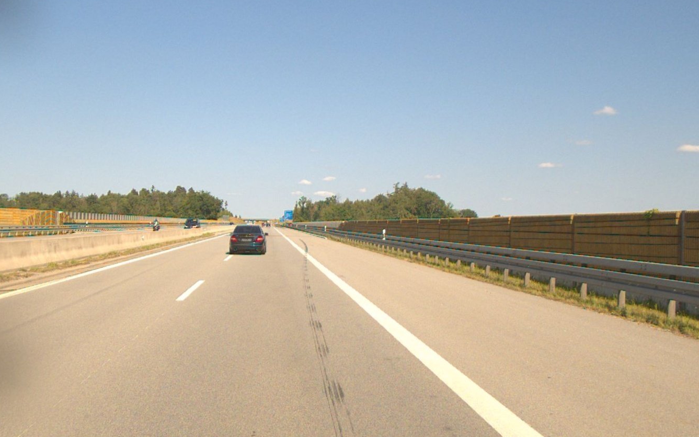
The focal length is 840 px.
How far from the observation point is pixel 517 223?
2856 cm

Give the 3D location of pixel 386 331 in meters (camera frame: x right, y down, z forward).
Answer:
(0.53, 1.56, 12.30)

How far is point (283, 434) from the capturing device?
6.10 metres

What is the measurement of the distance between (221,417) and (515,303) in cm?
1146

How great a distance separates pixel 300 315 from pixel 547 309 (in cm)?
482

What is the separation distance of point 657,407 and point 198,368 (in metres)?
4.43

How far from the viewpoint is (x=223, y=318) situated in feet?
44.7

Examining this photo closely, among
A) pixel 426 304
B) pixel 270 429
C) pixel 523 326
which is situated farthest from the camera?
pixel 426 304

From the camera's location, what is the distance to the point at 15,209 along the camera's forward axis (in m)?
72.5

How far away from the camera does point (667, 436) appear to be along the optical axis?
6.33 meters

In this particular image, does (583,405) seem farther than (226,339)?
No

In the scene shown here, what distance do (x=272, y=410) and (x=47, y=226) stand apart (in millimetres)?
76539

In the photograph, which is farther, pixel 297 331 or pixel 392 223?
pixel 392 223

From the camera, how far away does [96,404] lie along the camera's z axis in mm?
6949

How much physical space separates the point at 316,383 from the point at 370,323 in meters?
5.09

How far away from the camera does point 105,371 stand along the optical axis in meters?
8.45

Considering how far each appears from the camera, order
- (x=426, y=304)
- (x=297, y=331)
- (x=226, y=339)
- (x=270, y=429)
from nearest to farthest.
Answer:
1. (x=270, y=429)
2. (x=226, y=339)
3. (x=297, y=331)
4. (x=426, y=304)

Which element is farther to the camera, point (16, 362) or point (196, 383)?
point (16, 362)

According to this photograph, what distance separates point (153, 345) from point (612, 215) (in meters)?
13.7

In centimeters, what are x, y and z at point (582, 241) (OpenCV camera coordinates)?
(613, 57, 2273)

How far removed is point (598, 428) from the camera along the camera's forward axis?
658 centimetres

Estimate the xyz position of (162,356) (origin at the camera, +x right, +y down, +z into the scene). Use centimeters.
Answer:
(-213, 150, 949)

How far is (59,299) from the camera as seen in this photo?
16053 mm
